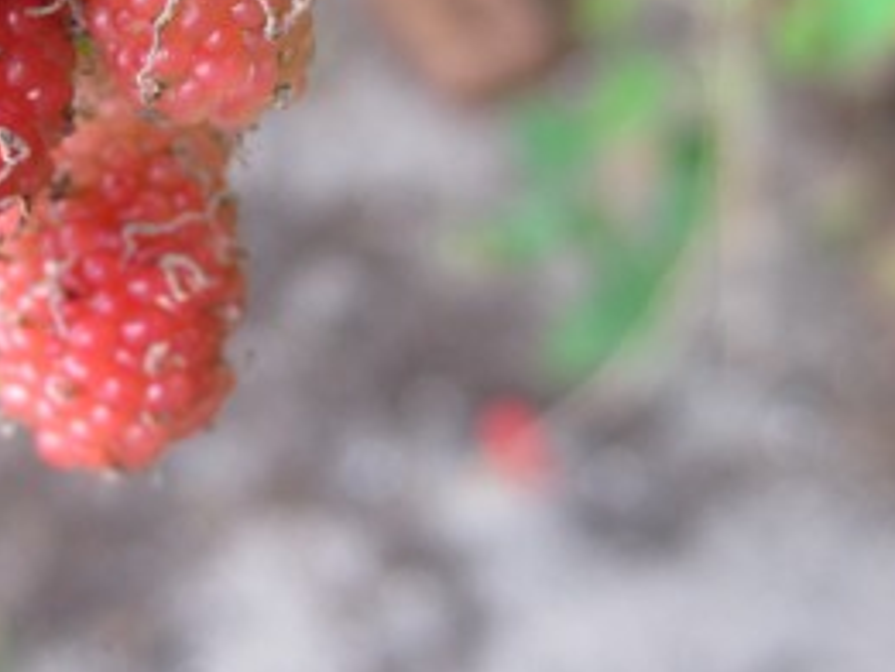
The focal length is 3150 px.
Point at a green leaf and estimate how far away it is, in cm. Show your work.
Pixel: (636, 258)
Edges: (567, 375), (708, 138)
Size in the image = sqrt((708 - 567)**2 + (375 - 138)**2) = 276 px
True size ~ 3.2 cm
Distance = focal length * true size / size in the image = 3150 * 3.2 / 276 = 36.5 cm
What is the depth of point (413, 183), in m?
0.471
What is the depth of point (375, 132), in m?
0.483
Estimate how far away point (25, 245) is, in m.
0.146
